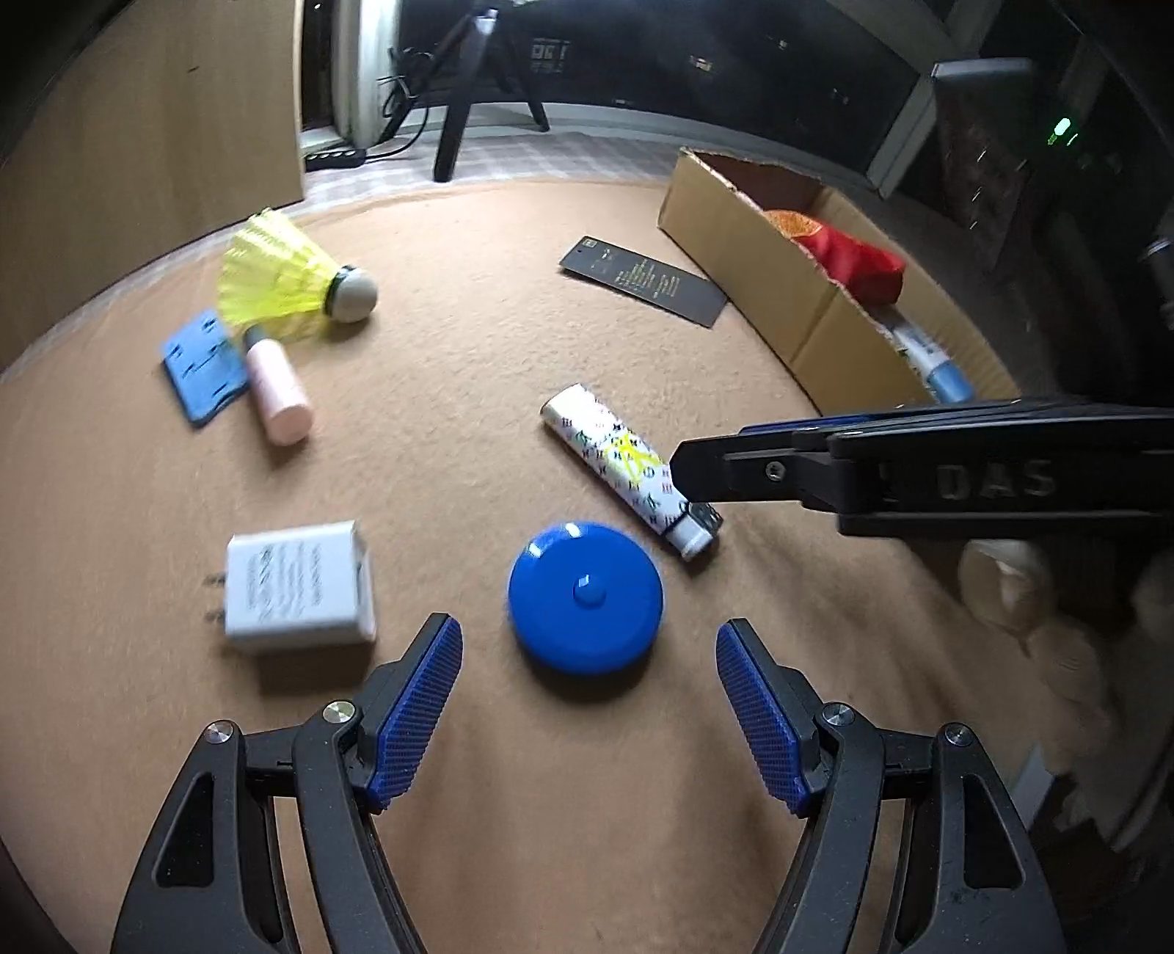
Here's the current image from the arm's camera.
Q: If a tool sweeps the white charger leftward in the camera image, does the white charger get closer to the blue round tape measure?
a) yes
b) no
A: b) no
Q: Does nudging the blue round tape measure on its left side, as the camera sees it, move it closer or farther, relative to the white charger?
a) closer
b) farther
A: b) farther
